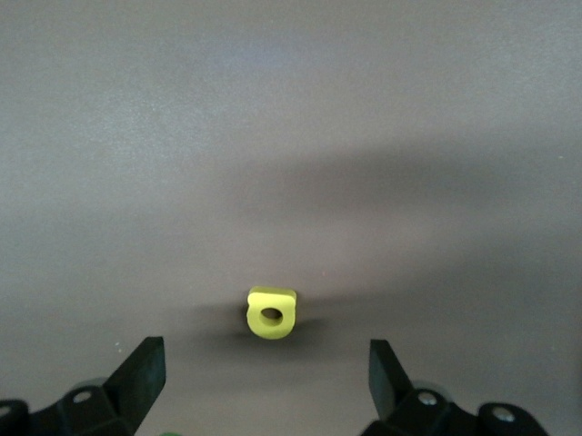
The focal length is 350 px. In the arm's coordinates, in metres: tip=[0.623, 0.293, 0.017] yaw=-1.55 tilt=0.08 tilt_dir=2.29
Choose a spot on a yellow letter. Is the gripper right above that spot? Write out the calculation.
Yellow letter: pixel (271, 313)
Going straight down, the gripper lands at: (273, 331)
Offset right in the picture: about -0.002 m
Offset up in the picture: about 0.007 m
Picture right, in the arm's axes = (cos(yaw), sin(yaw)) = (cos(-1.55), sin(-1.55)) = (0.021, -1.000)
Picture up, in the arm's axes = (-sin(yaw), cos(yaw)) = (1.000, 0.021)
Move = offset right * picture right + offset up * picture up = -0.002 * (0.021, -1.000) + 0.007 * (1.000, 0.021) = (0.007, 0.002) m
Goal = tip + move = (0.623, 0.293) + (0.007, 0.002) = (0.630, 0.295) m
Length of the move = sqrt(0.007^2 + 0.002^2) = 0.007 m
Lined up (within 0.02 m)? 0.007 < 0.02, so yes
